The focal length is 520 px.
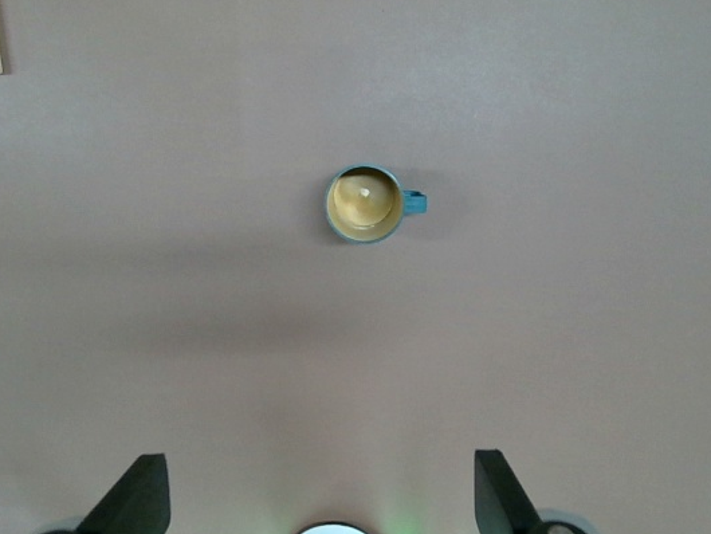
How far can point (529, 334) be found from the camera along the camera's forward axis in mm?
648

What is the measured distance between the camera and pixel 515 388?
664 millimetres

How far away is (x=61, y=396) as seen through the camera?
68.7 centimetres

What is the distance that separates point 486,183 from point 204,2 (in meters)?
0.379

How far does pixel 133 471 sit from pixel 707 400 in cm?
73.8

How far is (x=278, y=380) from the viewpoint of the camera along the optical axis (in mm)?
672

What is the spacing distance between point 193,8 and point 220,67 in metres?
0.068

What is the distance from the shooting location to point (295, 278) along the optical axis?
0.642 m

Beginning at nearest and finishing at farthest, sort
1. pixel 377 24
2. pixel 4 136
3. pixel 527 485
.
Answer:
pixel 377 24 → pixel 4 136 → pixel 527 485

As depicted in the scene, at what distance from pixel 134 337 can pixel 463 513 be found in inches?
19.67

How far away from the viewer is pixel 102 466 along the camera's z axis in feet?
2.324

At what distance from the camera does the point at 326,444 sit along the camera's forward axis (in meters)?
0.690

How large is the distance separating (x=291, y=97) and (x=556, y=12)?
1.005ft

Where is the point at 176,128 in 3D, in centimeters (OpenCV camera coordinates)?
(-21.0, -16.3, 60.8)

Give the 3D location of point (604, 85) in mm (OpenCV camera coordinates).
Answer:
(280, -205, 582)

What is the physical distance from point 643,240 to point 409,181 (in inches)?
11.38

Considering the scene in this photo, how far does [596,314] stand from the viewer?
2.096 ft

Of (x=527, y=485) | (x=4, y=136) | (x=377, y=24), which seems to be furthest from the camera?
(x=527, y=485)

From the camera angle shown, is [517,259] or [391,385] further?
[391,385]

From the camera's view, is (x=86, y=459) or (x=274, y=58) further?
(x=86, y=459)

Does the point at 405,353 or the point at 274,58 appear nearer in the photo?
the point at 274,58

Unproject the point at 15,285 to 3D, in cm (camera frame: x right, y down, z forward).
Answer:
(-43.3, 2.3, 65.6)

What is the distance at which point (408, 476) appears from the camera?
2.284 ft
